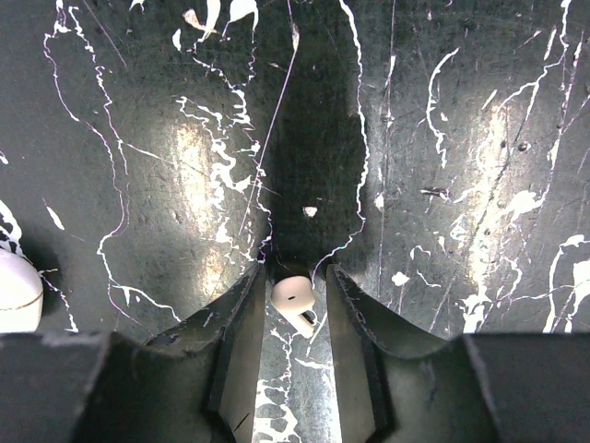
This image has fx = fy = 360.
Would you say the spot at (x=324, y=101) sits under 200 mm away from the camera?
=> Yep
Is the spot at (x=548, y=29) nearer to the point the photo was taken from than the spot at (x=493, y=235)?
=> Yep
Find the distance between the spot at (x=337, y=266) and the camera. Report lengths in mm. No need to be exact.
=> 139
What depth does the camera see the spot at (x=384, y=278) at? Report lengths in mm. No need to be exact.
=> 153
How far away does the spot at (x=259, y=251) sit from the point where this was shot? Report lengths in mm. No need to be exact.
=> 149
